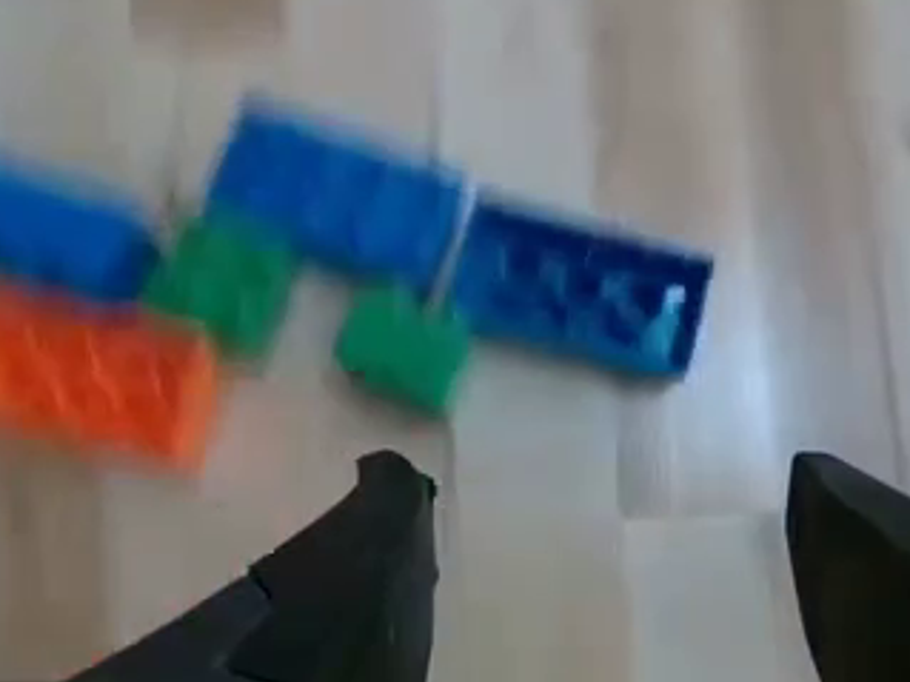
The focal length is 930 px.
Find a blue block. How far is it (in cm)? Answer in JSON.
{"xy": [569, 289], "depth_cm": 23.9}
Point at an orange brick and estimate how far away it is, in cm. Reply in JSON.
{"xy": [81, 375], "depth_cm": 23.3}
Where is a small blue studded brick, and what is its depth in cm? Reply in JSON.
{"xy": [360, 204], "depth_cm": 24.3}
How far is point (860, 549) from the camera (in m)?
0.09
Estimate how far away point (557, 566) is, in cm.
24.6
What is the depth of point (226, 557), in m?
0.25
